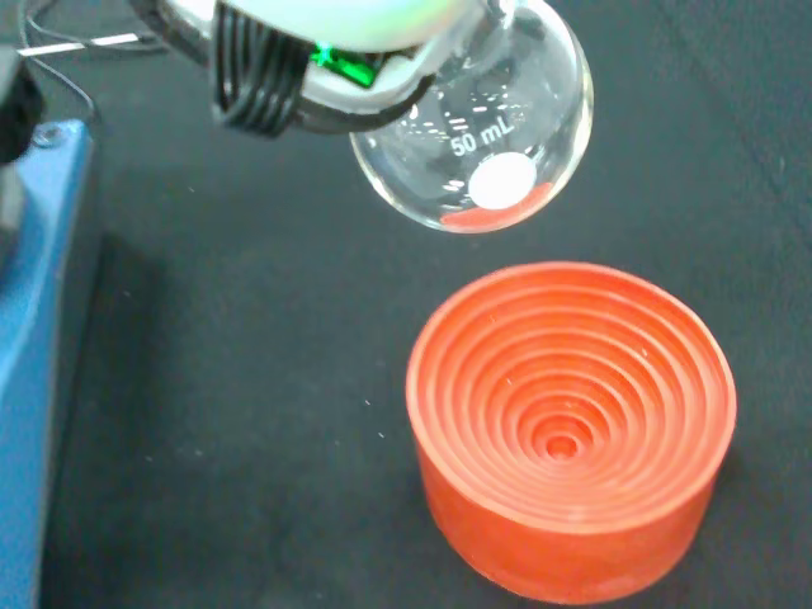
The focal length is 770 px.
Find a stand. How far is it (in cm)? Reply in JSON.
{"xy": [571, 433], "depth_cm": 26.7}
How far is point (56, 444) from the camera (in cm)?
27.0
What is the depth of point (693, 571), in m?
0.244
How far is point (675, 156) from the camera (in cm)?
37.5
